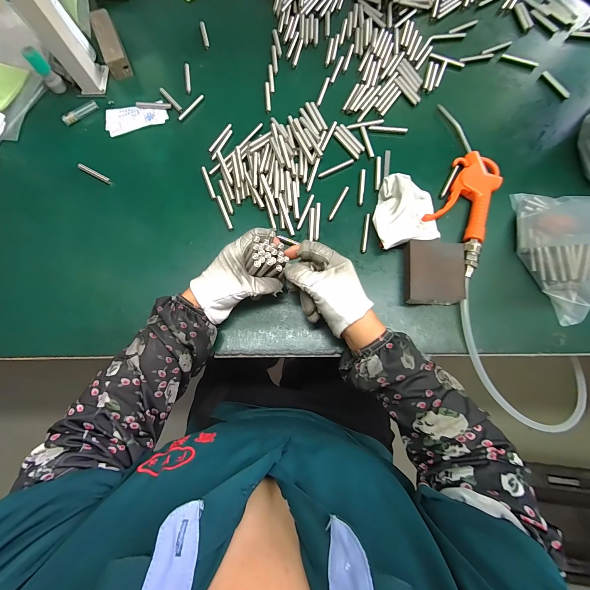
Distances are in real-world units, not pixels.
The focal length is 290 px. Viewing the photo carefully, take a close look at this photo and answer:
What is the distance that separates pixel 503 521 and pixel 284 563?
0.165 metres

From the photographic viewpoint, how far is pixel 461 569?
179 millimetres

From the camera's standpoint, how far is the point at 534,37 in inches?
19.66

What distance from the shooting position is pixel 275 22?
511 millimetres

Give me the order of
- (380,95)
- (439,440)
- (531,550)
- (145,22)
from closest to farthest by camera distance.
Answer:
(531,550), (439,440), (380,95), (145,22)

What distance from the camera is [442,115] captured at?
45.8cm

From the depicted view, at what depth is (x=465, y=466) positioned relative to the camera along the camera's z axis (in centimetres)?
25.8

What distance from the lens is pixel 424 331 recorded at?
0.367 m

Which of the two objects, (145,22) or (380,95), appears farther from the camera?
(145,22)

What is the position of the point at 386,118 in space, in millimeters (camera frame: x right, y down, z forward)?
(145, -279, 455)

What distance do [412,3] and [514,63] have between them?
21.2cm

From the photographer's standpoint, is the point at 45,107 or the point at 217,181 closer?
the point at 217,181

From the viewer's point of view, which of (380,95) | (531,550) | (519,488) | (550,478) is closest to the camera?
(531,550)

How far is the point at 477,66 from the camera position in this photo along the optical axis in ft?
1.586

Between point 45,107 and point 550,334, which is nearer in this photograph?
point 550,334

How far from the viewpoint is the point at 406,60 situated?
485 millimetres

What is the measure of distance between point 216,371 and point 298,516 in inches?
15.46

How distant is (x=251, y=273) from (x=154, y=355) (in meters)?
0.139

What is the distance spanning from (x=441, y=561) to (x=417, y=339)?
225 mm

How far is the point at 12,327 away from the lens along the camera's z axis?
1.295 feet

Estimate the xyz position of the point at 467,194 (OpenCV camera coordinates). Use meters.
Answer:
(0.245, -0.143, 0.407)

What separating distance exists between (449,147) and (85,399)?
583mm

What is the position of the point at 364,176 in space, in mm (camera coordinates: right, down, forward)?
(103, -176, 424)
